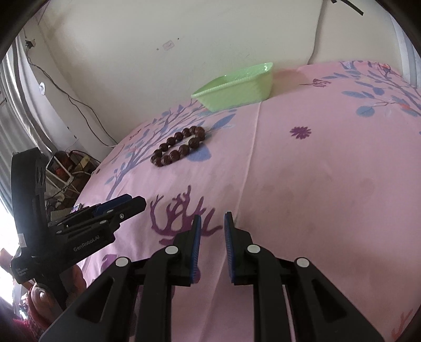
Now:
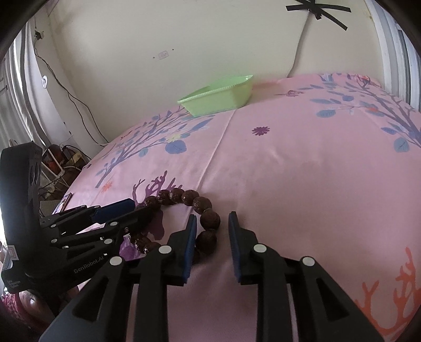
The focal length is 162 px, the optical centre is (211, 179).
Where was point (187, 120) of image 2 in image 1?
[204, 116]
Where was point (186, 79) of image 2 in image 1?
[196, 69]
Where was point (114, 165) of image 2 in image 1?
[124, 172]
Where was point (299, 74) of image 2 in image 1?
[320, 61]
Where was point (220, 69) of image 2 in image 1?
[234, 57]
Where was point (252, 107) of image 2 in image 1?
[281, 101]
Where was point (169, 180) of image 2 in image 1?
[196, 200]
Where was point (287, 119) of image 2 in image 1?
[327, 117]
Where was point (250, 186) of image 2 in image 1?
[305, 214]
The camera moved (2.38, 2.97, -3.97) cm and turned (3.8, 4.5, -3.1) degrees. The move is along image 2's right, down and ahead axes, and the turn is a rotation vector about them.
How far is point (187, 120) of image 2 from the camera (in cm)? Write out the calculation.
In image 1: (204, 116)
Lens distortion: small
Without the rotation = (204, 116) rotated by (-3.8, -4.5, 3.1) degrees = (195, 127)
Parallax in x = 195 - 187 = 8 px, too small to triangulate
Depth by eye ≈ 37.2 cm
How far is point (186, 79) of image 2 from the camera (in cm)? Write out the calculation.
In image 1: (196, 69)
Lens distortion: too large to triangulate
Depth by eye ≈ 45.7 cm
